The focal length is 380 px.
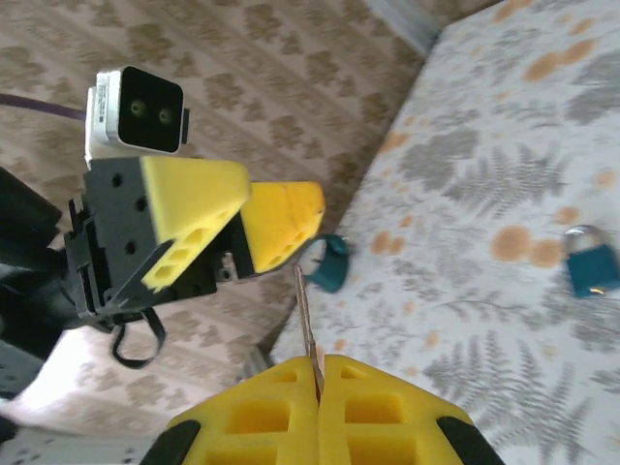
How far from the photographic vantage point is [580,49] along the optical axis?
423 mm

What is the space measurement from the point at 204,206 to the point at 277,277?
640 mm

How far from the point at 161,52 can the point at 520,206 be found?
59.2 cm

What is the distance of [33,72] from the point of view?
57.0 cm

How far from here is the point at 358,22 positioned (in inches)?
29.03

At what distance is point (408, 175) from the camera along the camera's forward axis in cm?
59.6

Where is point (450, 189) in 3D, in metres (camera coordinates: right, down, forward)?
(0.182, -0.057, 0.499)

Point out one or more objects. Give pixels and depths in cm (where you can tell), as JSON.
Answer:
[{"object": "blue padlock", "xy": [591, 266], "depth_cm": 29.7}, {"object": "table", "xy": [504, 116], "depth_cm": 47.7}, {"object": "key", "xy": [306, 310]}]

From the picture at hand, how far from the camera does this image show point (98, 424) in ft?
2.292

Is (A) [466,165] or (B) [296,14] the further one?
(B) [296,14]

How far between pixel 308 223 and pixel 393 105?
0.674 metres

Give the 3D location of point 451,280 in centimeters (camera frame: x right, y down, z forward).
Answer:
(15.8, 5.5, 42.9)

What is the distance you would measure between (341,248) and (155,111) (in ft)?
1.416

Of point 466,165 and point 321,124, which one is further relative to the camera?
point 321,124

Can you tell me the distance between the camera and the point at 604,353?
277 millimetres

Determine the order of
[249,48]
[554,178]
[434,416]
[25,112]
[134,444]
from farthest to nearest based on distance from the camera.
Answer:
[249,48]
[25,112]
[134,444]
[554,178]
[434,416]

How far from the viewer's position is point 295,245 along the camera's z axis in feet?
0.690

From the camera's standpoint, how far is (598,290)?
0.292 metres
